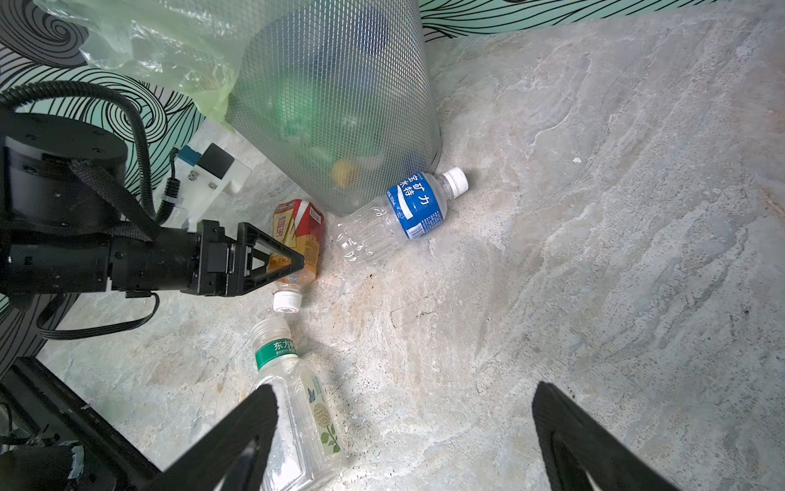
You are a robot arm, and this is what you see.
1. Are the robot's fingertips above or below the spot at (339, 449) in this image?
In the image, the robot's fingertips are above the spot at (339, 449).
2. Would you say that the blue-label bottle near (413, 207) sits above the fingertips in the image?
Yes.
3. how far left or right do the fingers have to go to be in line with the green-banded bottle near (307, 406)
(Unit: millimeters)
85 mm left or so.
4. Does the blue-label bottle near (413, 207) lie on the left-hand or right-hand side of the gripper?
That's right.
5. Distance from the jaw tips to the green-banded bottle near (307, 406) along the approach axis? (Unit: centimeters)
That'd be 10.0 cm.
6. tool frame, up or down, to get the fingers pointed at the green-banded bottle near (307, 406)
It's down in the gripper's frame.
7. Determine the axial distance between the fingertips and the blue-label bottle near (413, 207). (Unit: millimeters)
Roughly 220 mm.
